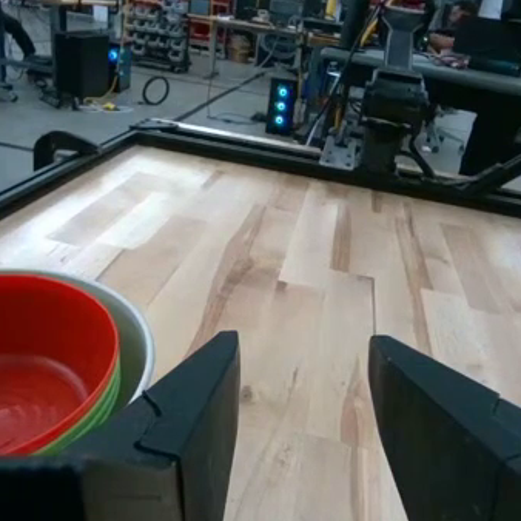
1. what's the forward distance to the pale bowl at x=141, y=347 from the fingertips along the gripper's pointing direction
10.9 centimeters
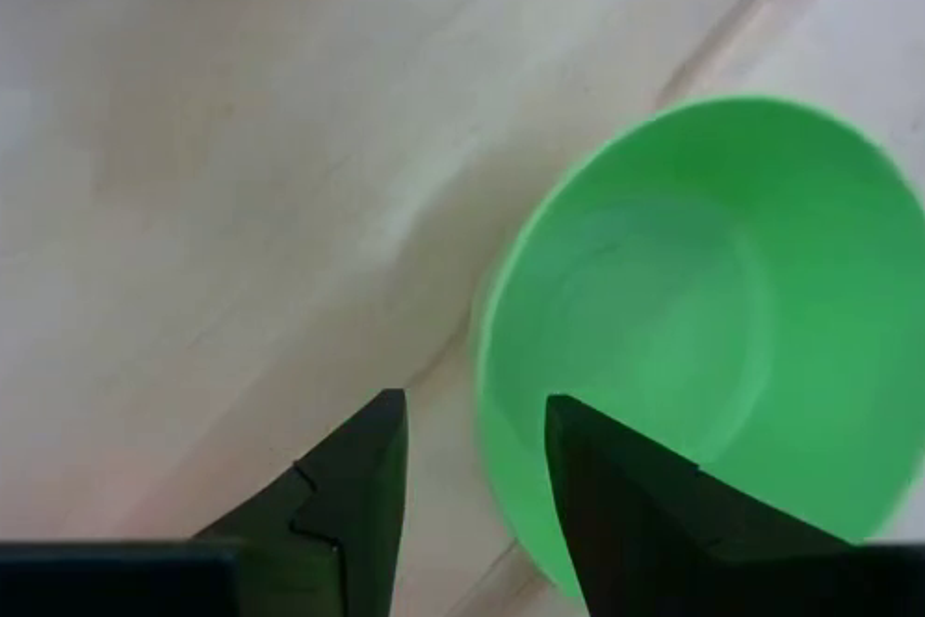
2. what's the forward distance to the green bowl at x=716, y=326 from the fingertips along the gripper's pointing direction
7.0 centimeters
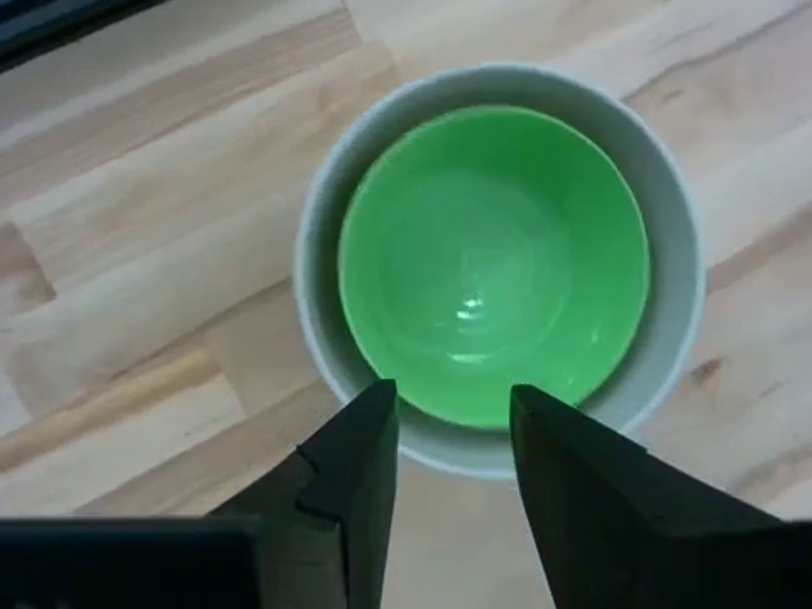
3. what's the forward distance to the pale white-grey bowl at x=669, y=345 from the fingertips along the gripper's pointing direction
9.6 centimeters
